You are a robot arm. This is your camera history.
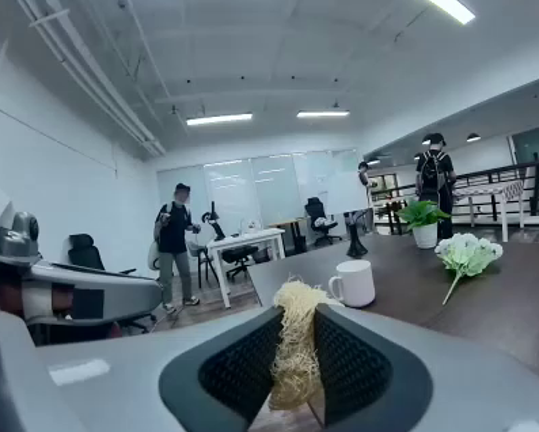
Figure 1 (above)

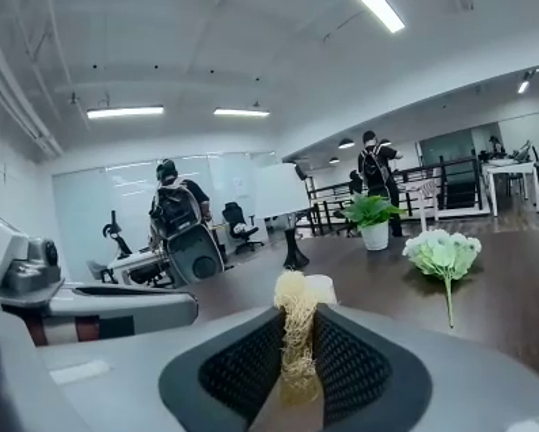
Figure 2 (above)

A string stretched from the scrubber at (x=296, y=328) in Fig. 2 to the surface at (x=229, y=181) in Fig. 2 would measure 4.9 m.
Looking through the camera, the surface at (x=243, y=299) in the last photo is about 0.5 m away.
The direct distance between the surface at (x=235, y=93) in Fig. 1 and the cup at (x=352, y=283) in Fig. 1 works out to 4.4 m.
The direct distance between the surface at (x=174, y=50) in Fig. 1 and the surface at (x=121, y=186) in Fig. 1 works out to 2.5 m.
